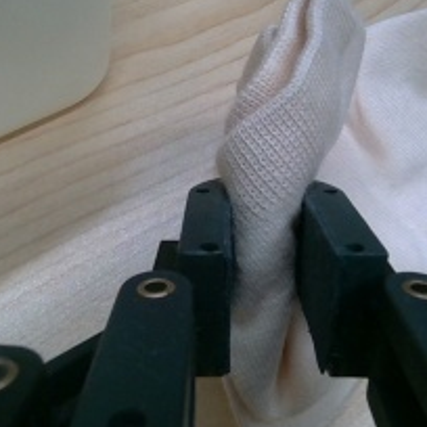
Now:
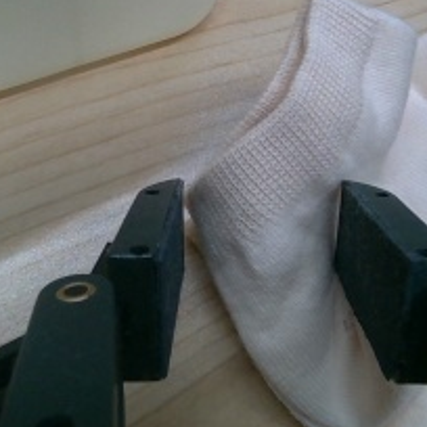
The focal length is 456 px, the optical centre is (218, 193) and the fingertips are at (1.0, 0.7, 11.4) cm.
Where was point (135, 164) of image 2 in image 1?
[37, 231]
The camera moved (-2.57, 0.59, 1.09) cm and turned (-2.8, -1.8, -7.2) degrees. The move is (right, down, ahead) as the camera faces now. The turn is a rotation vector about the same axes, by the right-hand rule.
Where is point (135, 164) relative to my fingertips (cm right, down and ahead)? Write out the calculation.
Same point in image 1: (37, 231)
Lens distortion: small
Corrected for the turn = (37, 231) rotated by (2.8, 1.8, 7.2) degrees = (52, 187)
Shift in x = 52 − 135 = -83 px
Pixels from centre = 52 − 218 = -166 px
Depth = (focal length × move right − pixels from centre × move ahead) ÷ shift = (456 × (-2.57) − (-166) × 1.09) ÷ (-83) = (-1171.92 − (-180.94)) ÷ (-83) = -990.98 ÷ (-83) = 11.9 cm
Right of the camera = (x − centre x) × depth ÷ focal length = (135 − 218) × 11.9 ÷ 456 = -2.2 cm
Down from the camera = (y − centre y) × depth ÷ focal length = (164 − 193) × 11.9 ÷ 456 = -0.8 cm
From the fingertips = (right, down, depth) − fingertips = (-2.2, -0.8, 11.9) − (1.0, 0.7, 11.4) = (-3.2, -1.5, 0.5) cm
Would closing now pinch that exact spot? maybe
